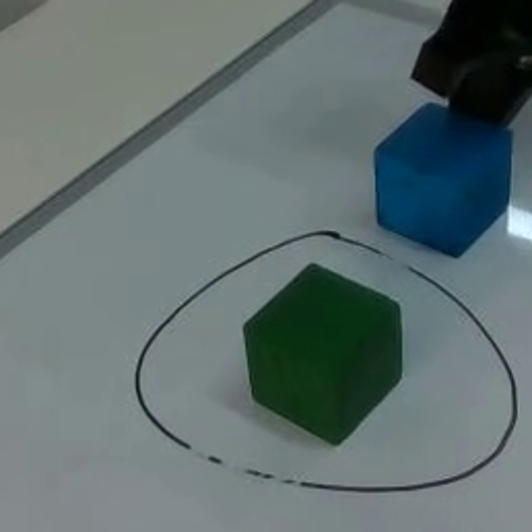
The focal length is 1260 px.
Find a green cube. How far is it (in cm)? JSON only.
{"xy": [326, 347], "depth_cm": 51.8}
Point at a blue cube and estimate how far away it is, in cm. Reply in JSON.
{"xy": [442, 176], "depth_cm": 60.1}
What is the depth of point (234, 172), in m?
0.708
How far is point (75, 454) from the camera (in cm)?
56.4
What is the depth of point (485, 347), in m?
0.579
